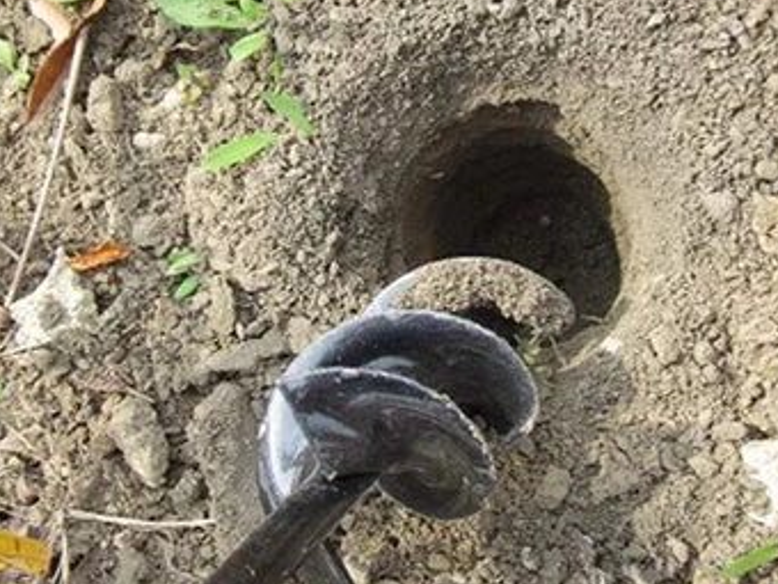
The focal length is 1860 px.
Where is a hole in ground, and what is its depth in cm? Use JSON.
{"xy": [513, 204], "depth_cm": 74.0}
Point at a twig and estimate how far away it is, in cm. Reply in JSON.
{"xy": [49, 170], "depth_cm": 62.4}
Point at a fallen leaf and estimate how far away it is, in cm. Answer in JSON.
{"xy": [60, 56], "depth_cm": 62.6}
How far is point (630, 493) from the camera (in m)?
0.577
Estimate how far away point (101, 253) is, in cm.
61.5
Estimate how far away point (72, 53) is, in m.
0.628
